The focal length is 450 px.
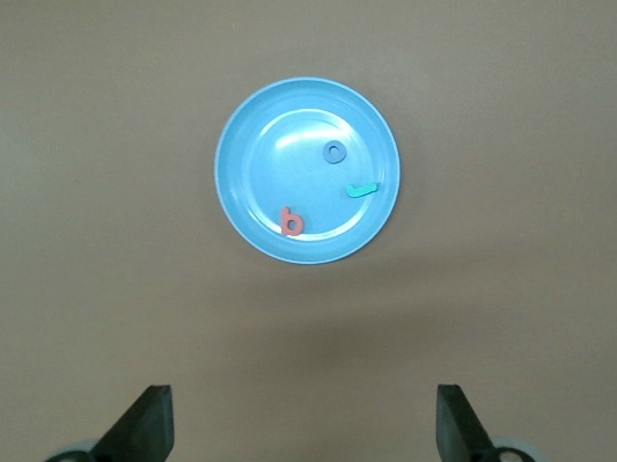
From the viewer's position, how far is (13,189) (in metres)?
0.537

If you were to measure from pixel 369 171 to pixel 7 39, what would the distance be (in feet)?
1.412

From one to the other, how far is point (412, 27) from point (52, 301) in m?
0.521

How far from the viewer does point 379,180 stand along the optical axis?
48.7 cm

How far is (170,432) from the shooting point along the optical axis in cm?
15.3

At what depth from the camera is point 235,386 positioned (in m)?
0.544

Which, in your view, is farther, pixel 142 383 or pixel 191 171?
pixel 142 383

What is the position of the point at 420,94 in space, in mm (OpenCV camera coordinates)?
(122, -148, 479)

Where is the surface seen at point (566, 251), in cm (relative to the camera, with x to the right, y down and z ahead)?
(29.1, 2.4, 48.7)

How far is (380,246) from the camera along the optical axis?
505mm

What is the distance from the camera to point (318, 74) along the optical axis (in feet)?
1.596

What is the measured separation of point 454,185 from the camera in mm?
488

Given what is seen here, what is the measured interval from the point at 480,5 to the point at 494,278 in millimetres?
297

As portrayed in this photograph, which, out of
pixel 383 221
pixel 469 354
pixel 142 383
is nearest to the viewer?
pixel 383 221

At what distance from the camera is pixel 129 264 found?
1.759 ft

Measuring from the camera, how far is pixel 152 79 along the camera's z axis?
505mm

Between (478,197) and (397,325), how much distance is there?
17.3cm

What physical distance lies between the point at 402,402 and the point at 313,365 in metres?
0.115

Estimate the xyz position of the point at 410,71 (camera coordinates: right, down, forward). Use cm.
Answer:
(11.1, -17.3, 47.6)

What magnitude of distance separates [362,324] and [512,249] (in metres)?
0.190

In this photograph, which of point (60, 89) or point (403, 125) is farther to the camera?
point (60, 89)

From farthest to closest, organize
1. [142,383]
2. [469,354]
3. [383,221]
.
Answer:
[142,383]
[469,354]
[383,221]

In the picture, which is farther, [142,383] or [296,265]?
[142,383]
